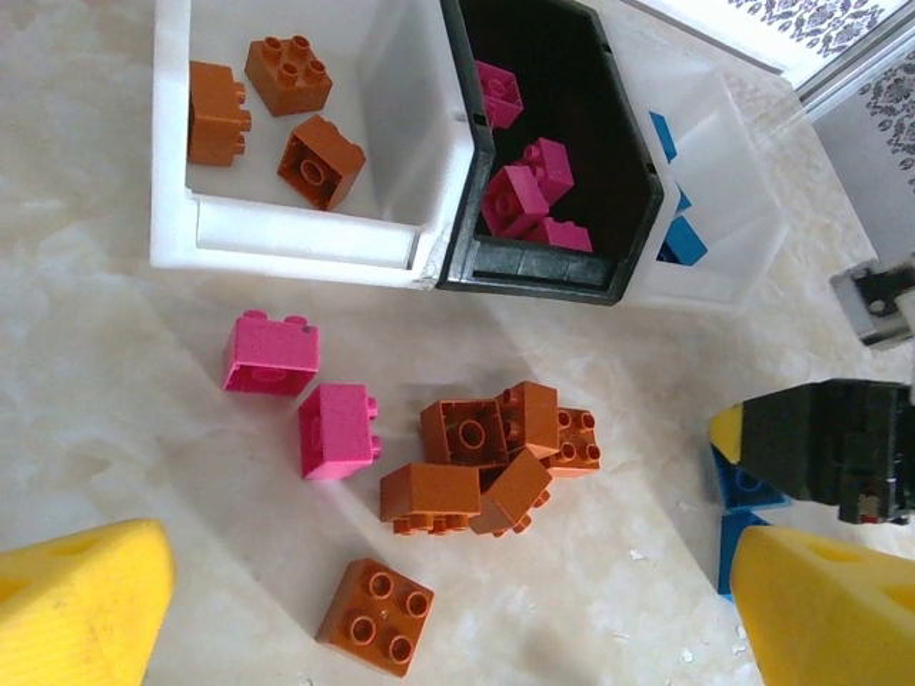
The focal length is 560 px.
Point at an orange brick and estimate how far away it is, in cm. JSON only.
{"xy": [290, 79], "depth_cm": 27.9}
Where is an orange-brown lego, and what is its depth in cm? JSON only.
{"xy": [376, 615], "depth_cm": 20.3}
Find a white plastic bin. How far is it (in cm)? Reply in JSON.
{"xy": [236, 217], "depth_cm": 21.4}
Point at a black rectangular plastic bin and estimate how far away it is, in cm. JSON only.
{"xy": [551, 42], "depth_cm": 35.0}
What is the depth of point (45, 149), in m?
0.23
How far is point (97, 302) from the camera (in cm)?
21.9
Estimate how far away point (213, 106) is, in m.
0.24
